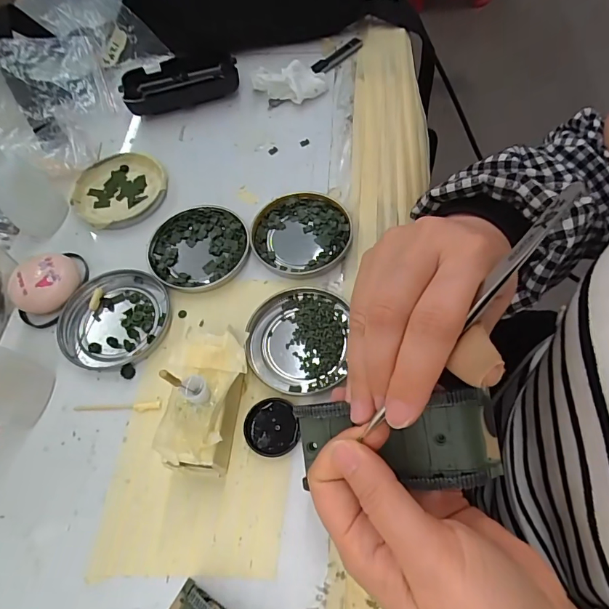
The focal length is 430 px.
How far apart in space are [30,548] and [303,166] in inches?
13.38

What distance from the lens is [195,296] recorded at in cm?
32.9

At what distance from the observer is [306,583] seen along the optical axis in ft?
0.764

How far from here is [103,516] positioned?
25.9cm

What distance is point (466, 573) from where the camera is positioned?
0.499ft

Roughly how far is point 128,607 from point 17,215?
11.71 inches

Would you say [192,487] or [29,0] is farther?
[29,0]

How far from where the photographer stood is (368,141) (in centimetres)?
38.8

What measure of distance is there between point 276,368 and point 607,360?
0.190 meters

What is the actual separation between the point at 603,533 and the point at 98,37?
61.2cm

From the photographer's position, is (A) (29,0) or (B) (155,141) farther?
(A) (29,0)

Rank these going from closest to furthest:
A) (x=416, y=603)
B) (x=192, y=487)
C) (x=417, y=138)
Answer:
(x=416, y=603)
(x=192, y=487)
(x=417, y=138)

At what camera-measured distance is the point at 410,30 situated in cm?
48.4

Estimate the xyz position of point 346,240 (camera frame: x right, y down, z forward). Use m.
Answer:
(0.032, -0.050, 0.333)

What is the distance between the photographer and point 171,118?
0.434m

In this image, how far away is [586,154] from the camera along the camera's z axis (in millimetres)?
302

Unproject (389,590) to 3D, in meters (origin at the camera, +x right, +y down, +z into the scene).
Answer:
(0.034, 0.115, 0.170)

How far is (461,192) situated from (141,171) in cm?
28.8

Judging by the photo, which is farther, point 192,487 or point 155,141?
point 155,141

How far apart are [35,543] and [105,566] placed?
0.151ft

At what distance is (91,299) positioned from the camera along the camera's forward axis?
0.336m

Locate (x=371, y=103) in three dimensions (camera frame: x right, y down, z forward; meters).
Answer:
(0.064, -0.192, 0.413)

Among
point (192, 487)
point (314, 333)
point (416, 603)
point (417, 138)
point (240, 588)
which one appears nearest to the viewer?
point (416, 603)
